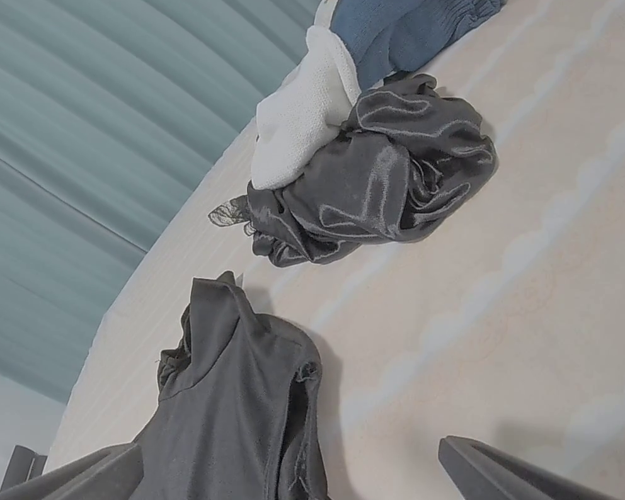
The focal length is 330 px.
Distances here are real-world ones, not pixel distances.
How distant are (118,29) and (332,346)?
161.8 cm

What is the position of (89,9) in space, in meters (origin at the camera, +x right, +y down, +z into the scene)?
(-0.923, -1.069, 1.046)

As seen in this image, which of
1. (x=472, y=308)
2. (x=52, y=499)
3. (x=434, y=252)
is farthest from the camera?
(x=434, y=252)

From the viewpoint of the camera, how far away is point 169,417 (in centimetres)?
28.3

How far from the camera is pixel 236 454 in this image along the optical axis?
0.627ft

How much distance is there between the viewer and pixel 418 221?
20.0 centimetres

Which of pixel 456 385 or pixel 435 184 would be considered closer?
pixel 456 385

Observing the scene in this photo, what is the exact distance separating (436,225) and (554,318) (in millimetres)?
93

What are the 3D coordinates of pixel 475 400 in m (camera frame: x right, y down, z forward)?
(0.070, 0.061, 0.121)

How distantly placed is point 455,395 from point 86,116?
5.642ft

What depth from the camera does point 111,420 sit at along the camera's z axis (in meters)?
0.454

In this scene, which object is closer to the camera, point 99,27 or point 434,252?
point 434,252

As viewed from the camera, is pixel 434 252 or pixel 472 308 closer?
pixel 472 308

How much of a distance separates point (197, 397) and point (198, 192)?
949 millimetres

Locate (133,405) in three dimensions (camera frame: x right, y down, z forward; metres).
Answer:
(-0.263, 0.228, 0.406)

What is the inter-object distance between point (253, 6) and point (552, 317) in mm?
1618

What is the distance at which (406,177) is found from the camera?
0.204 m

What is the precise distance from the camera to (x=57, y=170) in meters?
1.316

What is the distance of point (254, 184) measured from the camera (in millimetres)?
326

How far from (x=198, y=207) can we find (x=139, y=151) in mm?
793

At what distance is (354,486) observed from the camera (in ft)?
0.434

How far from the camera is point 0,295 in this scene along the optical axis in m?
1.454

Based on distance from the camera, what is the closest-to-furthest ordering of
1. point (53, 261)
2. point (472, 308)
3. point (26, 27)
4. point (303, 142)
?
point (472, 308)
point (303, 142)
point (26, 27)
point (53, 261)
